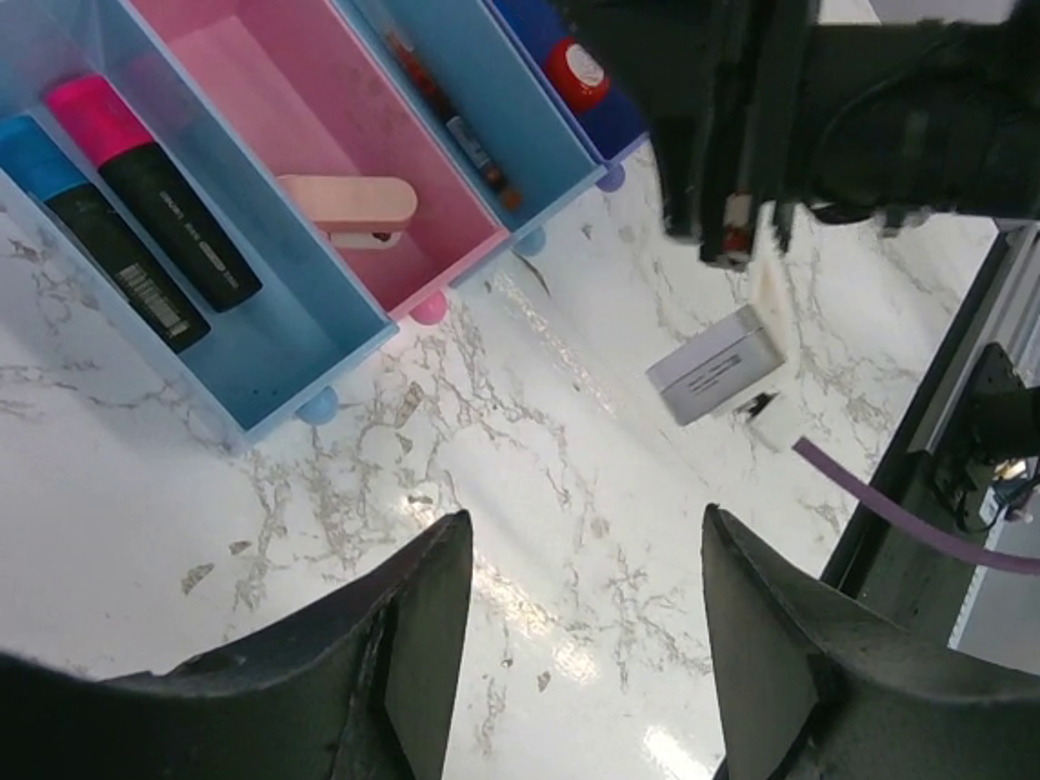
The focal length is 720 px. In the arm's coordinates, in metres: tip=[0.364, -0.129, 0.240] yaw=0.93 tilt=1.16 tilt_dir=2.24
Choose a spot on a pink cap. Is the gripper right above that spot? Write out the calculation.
Pink cap: pixel (102, 126)
Where the gripper would land: (350, 562)
Offset right in the image ≈ -0.118 m
Offset up in the image ≈ 0.177 m
Image right, in the arm's axes = (cos(yaw), sin(yaw)) = (cos(0.93), sin(0.93)) = (0.598, 0.802)
Image up, in the arm's axes = (-sin(yaw), cos(yaw)) = (-0.802, 0.598)
Move = offset right · image right + offset up · image up = -0.118 · (0.598, 0.802) + 0.177 · (-0.802, 0.598) = (-0.213, 0.011) m
New position = tip + move = (0.364, -0.129) + (-0.213, 0.011) = (0.151, -0.118) m
Length of the move = √((-0.213)² + 0.011²) = 0.213 m
Lined up (within 0.02 m)? 0.213 ≥ 0.02, so no
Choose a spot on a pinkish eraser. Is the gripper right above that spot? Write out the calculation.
Pinkish eraser: pixel (340, 204)
Where the gripper would land: (350, 562)
Offset right in the image ≈ -0.024 m
Offset up in the image ≈ 0.161 m
Image right, in the arm's axes = (cos(yaw), sin(yaw)) = (cos(0.93), sin(0.93)) = (0.598, 0.802)
Image up, in the arm's axes = (-sin(yaw), cos(yaw)) = (-0.802, 0.598)
Move = offset right · image right + offset up · image up = -0.024 · (0.598, 0.802) + 0.161 · (-0.802, 0.598) = (-0.143, 0.077) m
New position = tip + move = (0.364, -0.129) + (-0.143, 0.077) = (0.221, -0.052) m
Length of the move = √((-0.143)² + 0.077²) = 0.162 m
Lined up (within 0.02 m)? 0.162 ≥ 0.02, so no
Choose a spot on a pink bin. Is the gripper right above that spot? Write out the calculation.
Pink bin: pixel (280, 64)
Where the gripper would land: (350, 562)
Offset right in the image ≈ -0.053 m
Offset up in the image ≈ 0.242 m
Image right, in the arm's axes = (cos(yaw), sin(yaw)) = (cos(0.93), sin(0.93)) = (0.598, 0.802)
Image up, in the arm's axes = (-sin(yaw), cos(yaw)) = (-0.802, 0.598)
Move = offset right · image right + offset up · image up = -0.053 · (0.598, 0.802) + 0.242 · (-0.802, 0.598) = (-0.226, 0.102) m
New position = tip + move = (0.364, -0.129) + (-0.226, 0.102) = (0.138, -0.027) m
Length of the move = √((-0.226)² + 0.102²) = 0.248 m
Lined up (within 0.02 m)? 0.248 ≥ 0.02, so no
